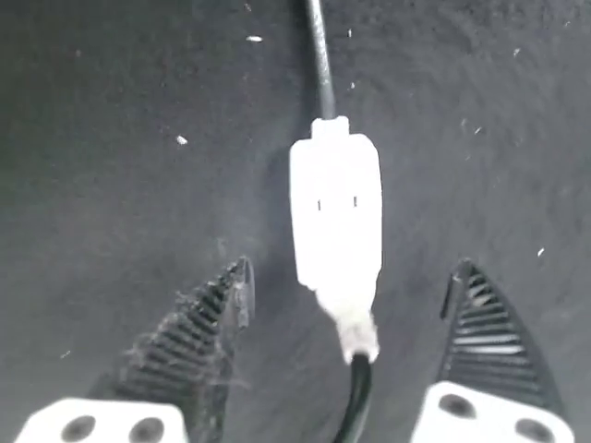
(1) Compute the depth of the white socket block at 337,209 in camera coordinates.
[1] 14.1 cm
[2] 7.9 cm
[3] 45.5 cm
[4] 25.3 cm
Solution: 1
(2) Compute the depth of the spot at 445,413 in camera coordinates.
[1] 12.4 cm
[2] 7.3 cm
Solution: 2
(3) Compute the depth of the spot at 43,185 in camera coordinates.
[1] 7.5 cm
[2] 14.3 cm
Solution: 2
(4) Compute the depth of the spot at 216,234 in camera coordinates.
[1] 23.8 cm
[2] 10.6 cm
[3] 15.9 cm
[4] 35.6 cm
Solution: 3
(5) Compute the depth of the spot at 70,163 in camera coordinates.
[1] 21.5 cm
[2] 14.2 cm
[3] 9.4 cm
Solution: 2
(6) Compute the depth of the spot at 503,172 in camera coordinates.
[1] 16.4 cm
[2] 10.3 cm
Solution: 1
